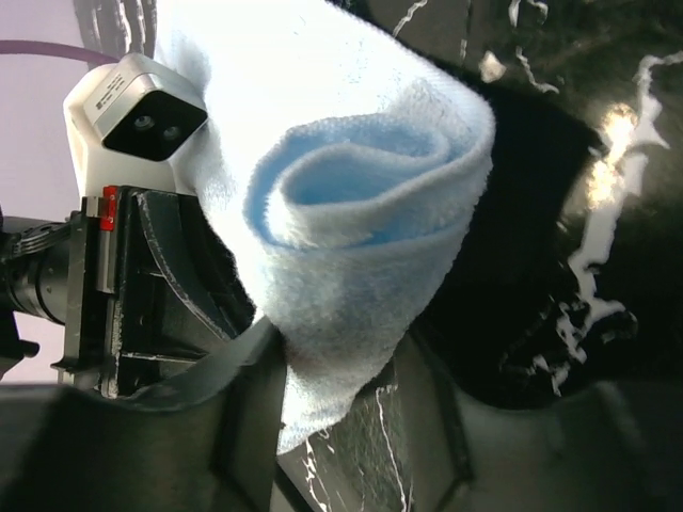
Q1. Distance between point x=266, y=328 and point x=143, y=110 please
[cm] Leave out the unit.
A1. 13.0

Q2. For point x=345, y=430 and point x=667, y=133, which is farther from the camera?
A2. point x=345, y=430

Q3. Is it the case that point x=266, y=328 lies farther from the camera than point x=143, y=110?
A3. No.

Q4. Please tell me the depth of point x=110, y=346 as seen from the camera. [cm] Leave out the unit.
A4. 19.0

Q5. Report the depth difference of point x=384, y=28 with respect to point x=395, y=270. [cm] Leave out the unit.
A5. 2.3

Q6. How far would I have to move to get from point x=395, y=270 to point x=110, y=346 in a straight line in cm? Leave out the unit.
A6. 15.3

